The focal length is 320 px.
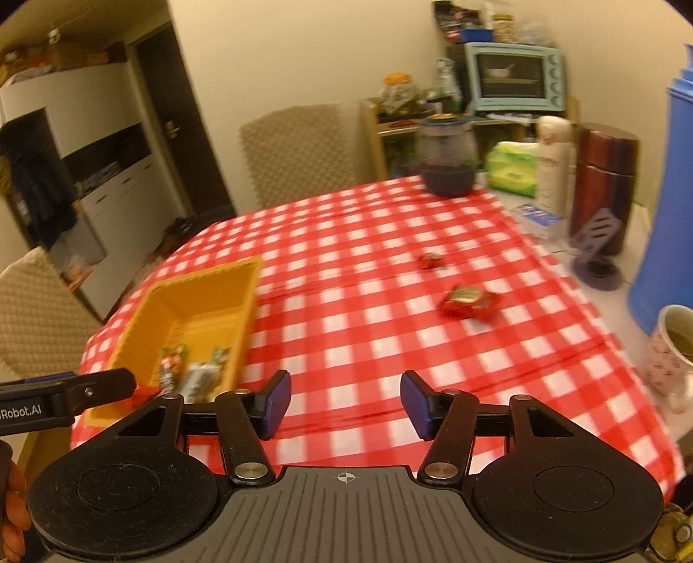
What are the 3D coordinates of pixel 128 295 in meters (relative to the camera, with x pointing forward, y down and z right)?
(2.108, -0.028, -1.681)

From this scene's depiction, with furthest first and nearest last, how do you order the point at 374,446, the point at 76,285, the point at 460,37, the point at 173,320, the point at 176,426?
the point at 76,285 → the point at 460,37 → the point at 173,320 → the point at 374,446 → the point at 176,426

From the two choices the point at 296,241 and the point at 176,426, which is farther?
the point at 296,241

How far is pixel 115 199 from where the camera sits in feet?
6.84

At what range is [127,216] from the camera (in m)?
2.23

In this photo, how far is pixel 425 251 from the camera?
1.629 ft

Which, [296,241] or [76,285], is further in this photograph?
[76,285]

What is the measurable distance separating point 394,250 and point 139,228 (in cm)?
272.1

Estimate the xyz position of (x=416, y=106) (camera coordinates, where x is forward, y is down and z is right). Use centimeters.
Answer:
(113.5, -78.9, 29.3)

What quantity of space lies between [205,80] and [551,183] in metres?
1.50

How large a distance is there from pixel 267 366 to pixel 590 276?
0.47 metres

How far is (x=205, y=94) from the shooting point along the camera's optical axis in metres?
1.22

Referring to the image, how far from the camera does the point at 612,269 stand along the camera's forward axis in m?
0.36

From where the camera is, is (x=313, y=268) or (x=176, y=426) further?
(x=313, y=268)

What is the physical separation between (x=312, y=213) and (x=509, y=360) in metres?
0.53

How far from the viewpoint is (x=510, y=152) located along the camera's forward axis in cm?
58.2

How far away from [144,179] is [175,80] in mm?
1079

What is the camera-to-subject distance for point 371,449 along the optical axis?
0.909ft

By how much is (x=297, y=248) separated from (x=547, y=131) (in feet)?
1.65

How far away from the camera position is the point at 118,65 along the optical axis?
1897 millimetres

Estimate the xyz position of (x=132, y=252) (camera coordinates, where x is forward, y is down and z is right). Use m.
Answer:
(2.290, -0.395, -1.792)

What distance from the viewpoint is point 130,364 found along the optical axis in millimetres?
377

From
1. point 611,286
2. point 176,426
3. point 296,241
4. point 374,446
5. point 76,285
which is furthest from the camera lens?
point 76,285
